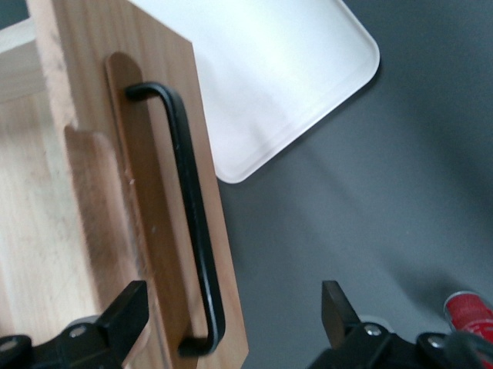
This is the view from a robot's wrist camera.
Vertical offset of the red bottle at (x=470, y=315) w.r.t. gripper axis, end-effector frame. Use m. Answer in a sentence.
Measured in the wrist cam image, the red bottle at (x=470, y=315)'s vertical distance from the end effector's aim line is 0.113 meters down.
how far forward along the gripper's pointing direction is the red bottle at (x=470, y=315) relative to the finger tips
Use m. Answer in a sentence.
In the pointing direction, the distance still to close between the jaws and the red bottle at (x=470, y=315) is 0.159 meters.
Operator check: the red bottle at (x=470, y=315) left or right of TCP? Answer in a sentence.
Measured against the claw, the red bottle at (x=470, y=315) lies right.
